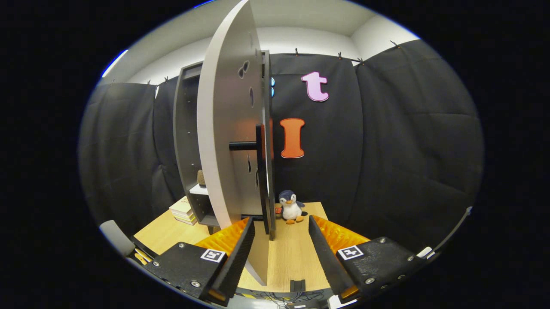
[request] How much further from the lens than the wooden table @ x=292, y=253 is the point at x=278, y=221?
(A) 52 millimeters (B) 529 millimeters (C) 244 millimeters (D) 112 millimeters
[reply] (C) 244 millimeters
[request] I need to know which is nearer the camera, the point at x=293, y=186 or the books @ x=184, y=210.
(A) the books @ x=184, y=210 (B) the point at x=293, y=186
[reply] (A) the books @ x=184, y=210
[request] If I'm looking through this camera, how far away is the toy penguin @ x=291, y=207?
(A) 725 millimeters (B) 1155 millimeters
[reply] (A) 725 millimeters
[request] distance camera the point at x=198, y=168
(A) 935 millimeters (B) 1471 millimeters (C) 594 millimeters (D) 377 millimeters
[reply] (C) 594 millimeters
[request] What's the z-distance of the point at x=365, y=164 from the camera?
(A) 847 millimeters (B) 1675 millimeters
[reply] (A) 847 millimeters
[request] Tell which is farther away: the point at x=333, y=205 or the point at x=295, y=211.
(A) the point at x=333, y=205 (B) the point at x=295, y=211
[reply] (A) the point at x=333, y=205
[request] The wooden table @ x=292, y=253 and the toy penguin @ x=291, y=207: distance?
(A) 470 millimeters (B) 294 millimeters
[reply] (B) 294 millimeters
